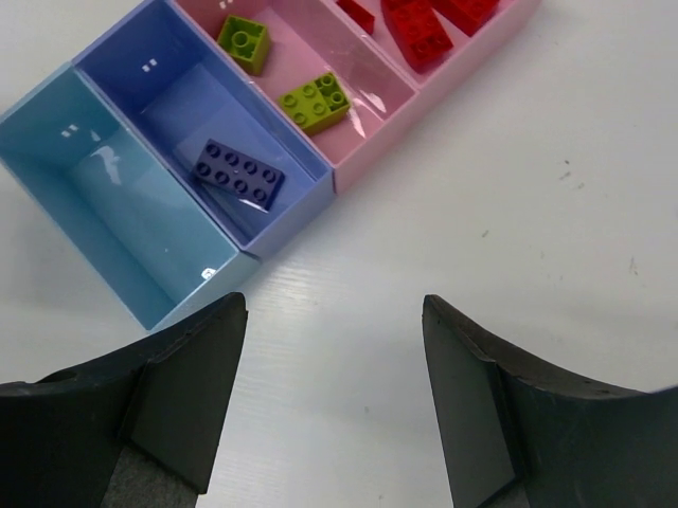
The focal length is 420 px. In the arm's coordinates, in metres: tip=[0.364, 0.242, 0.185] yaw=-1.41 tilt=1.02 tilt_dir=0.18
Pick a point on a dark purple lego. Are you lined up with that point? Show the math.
Dark purple lego: pixel (255, 182)
Going straight down, the gripper lands at: (348, 309)
Error right in the picture ~ -0.070 m
Error up in the picture ~ 0.094 m
Picture right, in the arm's axes = (cos(yaw), sin(yaw)) = (cos(-1.41), sin(-1.41)) = (0.160, -0.987)
Picture up, in the arm's axes = (-sin(yaw), cos(yaw)) = (0.987, 0.160)
Move = error right * picture right + error up * picture up = -0.070 * (0.160, -0.987) + 0.094 * (0.987, 0.160) = (0.082, 0.084) m
Target = tip + move = (0.364, 0.242) + (0.082, 0.084) = (0.446, 0.326) m
Length of the move = sqrt(0.082**2 + 0.084**2) = 0.117 m
Lined up (within 0.02 m)? 0.117 >= 0.02, so no
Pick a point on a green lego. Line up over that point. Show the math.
Green lego: pixel (244, 39)
Going straight down, the gripper lands at: (348, 309)
Error right in the picture ~ -0.082 m
Error up in the picture ~ 0.208 m
Picture right, in the arm's axes = (cos(yaw), sin(yaw)) = (cos(-1.41), sin(-1.41)) = (0.160, -0.987)
Picture up, in the arm's axes = (-sin(yaw), cos(yaw)) = (0.987, 0.160)
Move = error right * picture right + error up * picture up = -0.082 * (0.160, -0.987) + 0.208 * (0.987, 0.160) = (0.192, 0.114) m
Target = tip + move = (0.364, 0.242) + (0.192, 0.114) = (0.556, 0.356) m
Length of the move = sqrt(0.192**2 + 0.114**2) = 0.223 m
Lined up before moving (within 0.02 m)? 0.223 >= 0.02, so no
